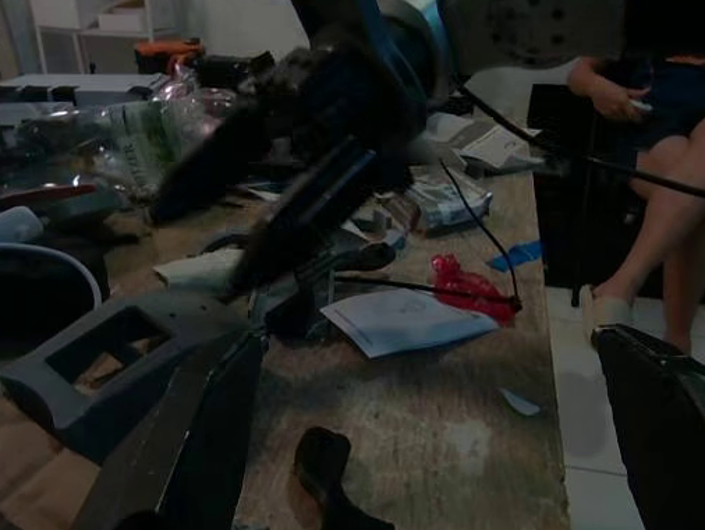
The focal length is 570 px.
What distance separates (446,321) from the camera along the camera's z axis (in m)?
0.311

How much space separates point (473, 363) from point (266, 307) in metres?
0.117

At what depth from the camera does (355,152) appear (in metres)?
0.245

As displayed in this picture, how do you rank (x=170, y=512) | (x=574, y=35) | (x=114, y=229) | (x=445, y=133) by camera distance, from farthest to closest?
1. (x=445, y=133)
2. (x=114, y=229)
3. (x=574, y=35)
4. (x=170, y=512)

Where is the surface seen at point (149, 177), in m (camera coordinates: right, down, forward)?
(-0.155, -0.067, 0.446)

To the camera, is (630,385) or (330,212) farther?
(330,212)

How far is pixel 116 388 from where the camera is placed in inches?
8.77

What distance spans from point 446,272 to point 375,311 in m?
0.072

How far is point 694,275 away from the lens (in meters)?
1.194

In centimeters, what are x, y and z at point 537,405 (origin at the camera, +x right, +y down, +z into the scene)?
(8.7, 6.5, 25.9)

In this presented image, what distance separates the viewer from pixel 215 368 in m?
0.087

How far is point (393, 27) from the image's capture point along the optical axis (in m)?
0.254

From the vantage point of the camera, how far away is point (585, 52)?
0.252 m

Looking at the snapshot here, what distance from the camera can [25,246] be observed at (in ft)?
0.995

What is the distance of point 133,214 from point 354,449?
0.294 metres

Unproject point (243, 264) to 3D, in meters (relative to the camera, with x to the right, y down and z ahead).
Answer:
(-0.047, 0.000, 0.250)

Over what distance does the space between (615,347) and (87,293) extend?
0.280 metres

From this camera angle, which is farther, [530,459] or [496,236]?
[496,236]

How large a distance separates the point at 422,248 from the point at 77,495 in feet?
0.892

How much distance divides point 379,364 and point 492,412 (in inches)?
2.42

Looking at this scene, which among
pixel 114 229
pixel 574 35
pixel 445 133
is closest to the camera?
pixel 574 35

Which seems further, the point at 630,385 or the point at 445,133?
the point at 445,133

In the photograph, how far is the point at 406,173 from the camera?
26.9cm
